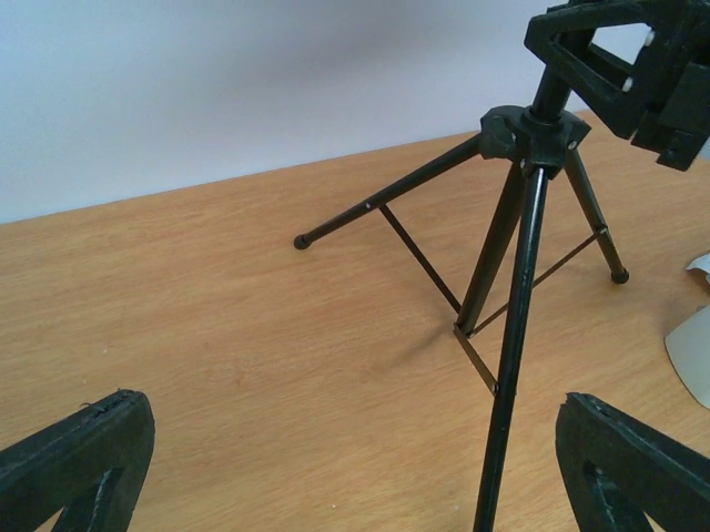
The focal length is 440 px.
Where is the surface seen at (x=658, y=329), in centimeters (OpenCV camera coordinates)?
(33.9, 7.4, 47.4)

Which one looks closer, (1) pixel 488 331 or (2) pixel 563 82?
(2) pixel 563 82

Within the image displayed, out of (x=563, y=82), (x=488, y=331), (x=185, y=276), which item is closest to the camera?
(x=563, y=82)

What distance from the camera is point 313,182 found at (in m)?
0.632

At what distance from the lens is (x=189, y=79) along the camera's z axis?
20.19 inches

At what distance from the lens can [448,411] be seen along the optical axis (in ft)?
1.333

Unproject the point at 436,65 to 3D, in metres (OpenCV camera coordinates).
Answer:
(0.122, -0.284, 0.622)

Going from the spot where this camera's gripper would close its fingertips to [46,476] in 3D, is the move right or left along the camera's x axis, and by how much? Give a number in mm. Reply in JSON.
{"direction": "left", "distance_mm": 47}

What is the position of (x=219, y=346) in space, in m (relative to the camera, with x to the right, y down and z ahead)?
(-0.136, 0.086, 0.447)

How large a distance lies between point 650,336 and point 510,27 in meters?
0.456

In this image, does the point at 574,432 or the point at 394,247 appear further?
the point at 394,247

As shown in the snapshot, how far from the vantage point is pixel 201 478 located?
0.361 meters

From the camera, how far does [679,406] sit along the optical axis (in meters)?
0.415

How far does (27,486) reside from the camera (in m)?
0.062

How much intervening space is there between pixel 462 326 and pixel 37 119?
52.2 cm

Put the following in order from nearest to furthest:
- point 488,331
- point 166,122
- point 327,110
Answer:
point 488,331, point 166,122, point 327,110

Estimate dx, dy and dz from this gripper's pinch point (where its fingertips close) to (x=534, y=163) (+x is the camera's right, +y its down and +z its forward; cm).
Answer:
(11.0, -9.4, 16.6)

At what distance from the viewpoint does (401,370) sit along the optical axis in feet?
1.423

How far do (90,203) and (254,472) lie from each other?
0.432m

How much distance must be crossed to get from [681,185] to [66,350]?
2.778 feet

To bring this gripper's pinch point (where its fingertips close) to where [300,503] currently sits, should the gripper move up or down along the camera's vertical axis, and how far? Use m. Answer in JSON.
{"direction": "down", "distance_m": 0.162}

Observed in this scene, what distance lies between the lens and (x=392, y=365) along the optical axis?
17.22 inches

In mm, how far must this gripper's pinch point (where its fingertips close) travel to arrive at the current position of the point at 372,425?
322

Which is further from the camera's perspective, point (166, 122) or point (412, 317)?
point (166, 122)

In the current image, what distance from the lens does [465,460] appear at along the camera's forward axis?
1.235ft

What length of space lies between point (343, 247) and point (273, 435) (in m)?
0.242

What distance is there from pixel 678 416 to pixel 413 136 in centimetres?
50.2
